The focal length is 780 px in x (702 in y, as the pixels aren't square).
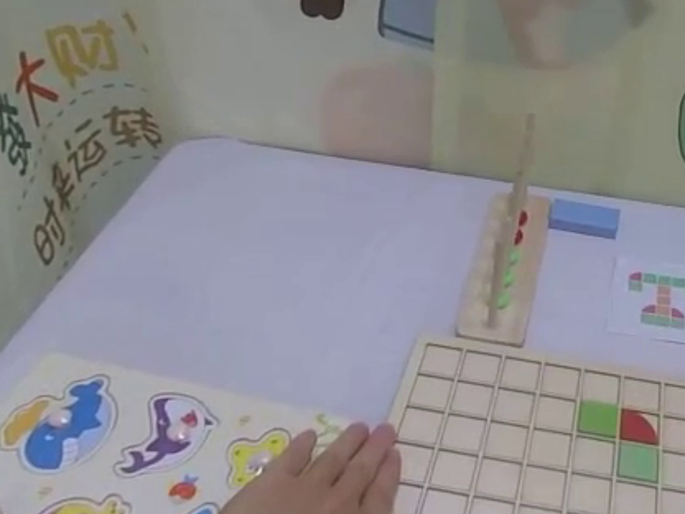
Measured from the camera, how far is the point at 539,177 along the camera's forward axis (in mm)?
690

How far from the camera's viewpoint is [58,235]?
763 millimetres

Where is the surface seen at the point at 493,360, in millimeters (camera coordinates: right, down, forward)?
(109, 84, 561)

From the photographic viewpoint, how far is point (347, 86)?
687mm

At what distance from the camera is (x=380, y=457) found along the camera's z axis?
1.638 ft

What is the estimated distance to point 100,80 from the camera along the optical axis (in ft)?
2.611

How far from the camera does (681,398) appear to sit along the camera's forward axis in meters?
0.521

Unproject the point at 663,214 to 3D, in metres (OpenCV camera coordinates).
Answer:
(0.284, -0.040, 0.653)

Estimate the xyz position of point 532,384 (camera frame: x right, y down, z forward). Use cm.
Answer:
(13.4, 10.1, 54.4)

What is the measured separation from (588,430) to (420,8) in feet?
1.239

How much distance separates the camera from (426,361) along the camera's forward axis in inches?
22.38

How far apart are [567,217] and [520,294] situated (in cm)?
10.4

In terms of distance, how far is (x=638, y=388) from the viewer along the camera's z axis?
20.95 inches

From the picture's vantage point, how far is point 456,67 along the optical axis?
64.0 centimetres
